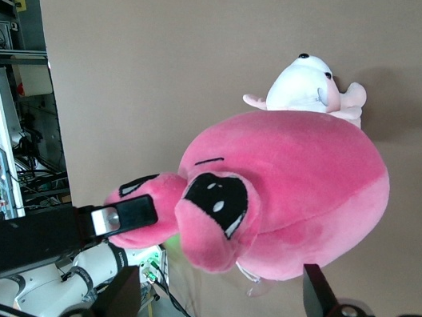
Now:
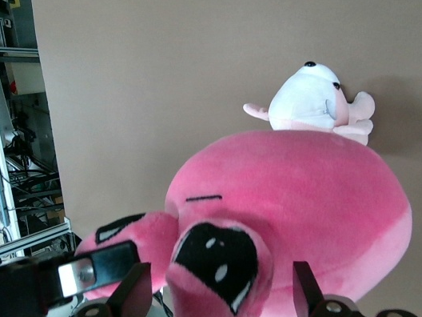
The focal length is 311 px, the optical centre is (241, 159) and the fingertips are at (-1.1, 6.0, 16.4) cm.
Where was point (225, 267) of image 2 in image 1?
[221, 203]
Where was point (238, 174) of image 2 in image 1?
[238, 141]
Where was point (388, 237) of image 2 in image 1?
[364, 195]
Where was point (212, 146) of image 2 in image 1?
[218, 123]
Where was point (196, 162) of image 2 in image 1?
[204, 135]
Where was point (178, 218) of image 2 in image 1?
[187, 179]
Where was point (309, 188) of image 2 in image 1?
[296, 151]
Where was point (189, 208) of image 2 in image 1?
[197, 169]
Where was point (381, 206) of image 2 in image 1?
[358, 169]
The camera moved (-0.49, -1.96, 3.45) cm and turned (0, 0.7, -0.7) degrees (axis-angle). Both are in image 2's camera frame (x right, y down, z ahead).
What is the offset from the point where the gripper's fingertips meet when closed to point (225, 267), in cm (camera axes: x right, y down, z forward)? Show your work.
Match in image 1: (221, 203)
Lens distortion: small
Corrected for the turn = (221, 203) rotated by (0, -0.7, 0.7) degrees = (217, 203)
Shift in y = 203 - 267 = -64 px
Pixels from centre = 203 - 159 = 44 px
Depth = (focal length * move down - pixels from centre * move ahead) / shift = (311 * (-1.96) - 44 * 3.45) / (-64) = (-609.56 - 151.8) / (-64) = -761.36 / (-64) = 11.9 cm
Right of the camera = (x - centre x) * depth / focal length = (225 - 241) * 11.9 / 311 = -0.6 cm
Down from the camera = (y - centre y) * depth / focal length = (267 - 159) * 11.9 / 311 = 4.1 cm
From the fingertips = (right, down, depth) - fingertips = (-0.6, 4.1, 11.9) - (-1.1, 6.0, 16.4) = (0.5, -1.9, -4.5) cm
Between the fingers? no
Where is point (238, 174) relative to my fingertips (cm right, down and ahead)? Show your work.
Match in image 1: (238, 141)
Lens distortion: small
Corrected for the turn = (238, 141) rotated by (0, -0.7, 0.7) degrees = (234, 141)
Shift in y = 141 - 174 = -33 px
Pixels from centre = 141 - 159 = -18 px
Depth = (focal length * move down - pixels from centre * move ahead) / shift = (311 * (-1.96) - (-18) * 3.45) / (-33) = (-609.56 - (-62.1)) / (-33) = -547.46 / (-33) = 16.6 cm
Right of the camera = (x - centre x) * depth / focal length = (238 - 241) * 16.6 / 311 = -0.2 cm
Down from the camera = (y - centre y) * depth / focal length = (174 - 159) * 16.6 / 311 = 0.8 cm
From the fingertips = (right, down, depth) - fingertips = (-0.2, 0.8, 16.6) - (-1.1, 6.0, 16.4) = (0.9, -5.2, 0.2) cm
Between the fingers? no
